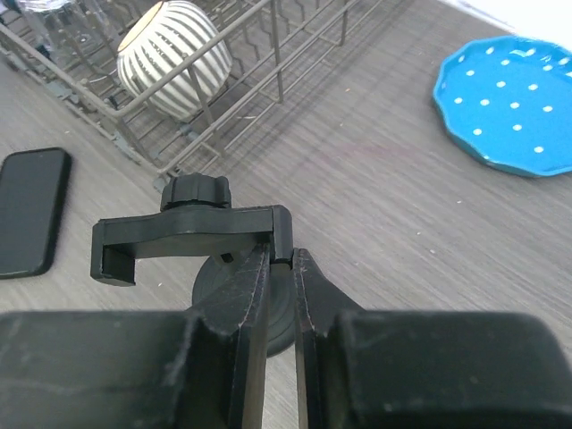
[INFO] the striped cup distance from lens: 11.2 inches.
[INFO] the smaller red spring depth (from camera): No smaller red spring visible.
